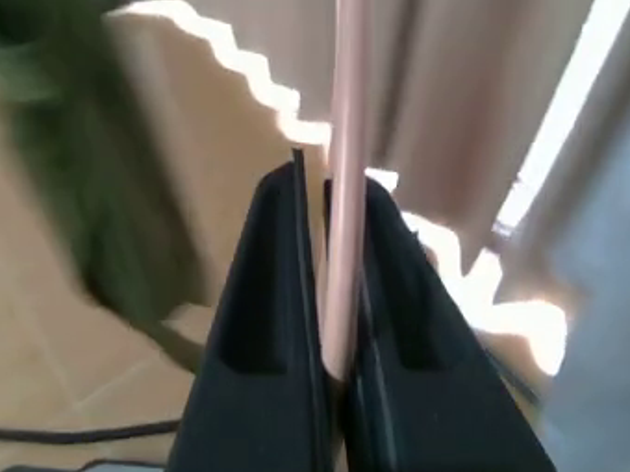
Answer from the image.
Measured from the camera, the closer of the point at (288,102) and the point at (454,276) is the point at (454,276).
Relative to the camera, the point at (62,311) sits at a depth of 122cm.
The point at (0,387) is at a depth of 114cm.
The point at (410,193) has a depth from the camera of 128cm.
